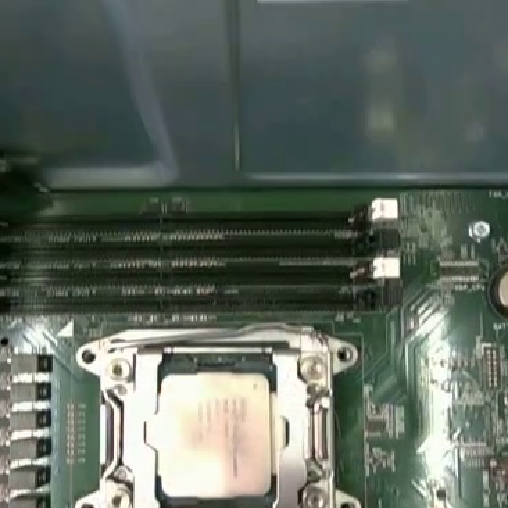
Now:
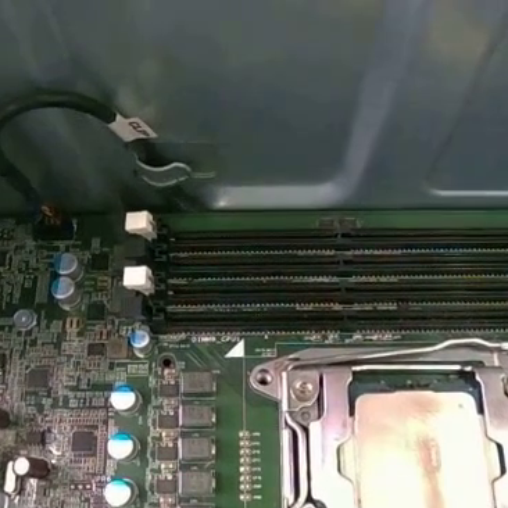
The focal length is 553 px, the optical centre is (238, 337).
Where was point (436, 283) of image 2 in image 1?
[251, 267]
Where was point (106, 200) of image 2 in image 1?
out of view
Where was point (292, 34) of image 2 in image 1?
[37, 70]
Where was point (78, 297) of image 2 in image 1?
out of view
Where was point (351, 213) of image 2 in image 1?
[181, 193]
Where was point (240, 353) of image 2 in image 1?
[70, 332]
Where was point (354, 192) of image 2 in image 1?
[177, 174]
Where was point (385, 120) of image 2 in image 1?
[170, 128]
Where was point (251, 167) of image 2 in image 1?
[69, 157]
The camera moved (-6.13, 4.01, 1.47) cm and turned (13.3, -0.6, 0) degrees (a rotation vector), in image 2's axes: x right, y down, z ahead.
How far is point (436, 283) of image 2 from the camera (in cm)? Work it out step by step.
Same point in image 1: (251, 267)
Lens distortion: small
Without the rotation = (251, 267) rotated by (-13.3, 0.6, 0) degrees = (257, 396)
Shift in x = 257 − 436 = -179 px
Pixels from centre = 257 − 238 = 19 px
Depth = (focal length × move right − pixels from centre × move ahead) / shift = (553 × (-6.13) − 19 × 1.47) / (-179) = (-3389.89 − 27.93) / (-179) = -3417.82 / (-179) = 19.1 cm
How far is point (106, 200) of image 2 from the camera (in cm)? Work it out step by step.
Same point in image 1: out of view, so can't triangulate
Depth ≈ 19.7 cm
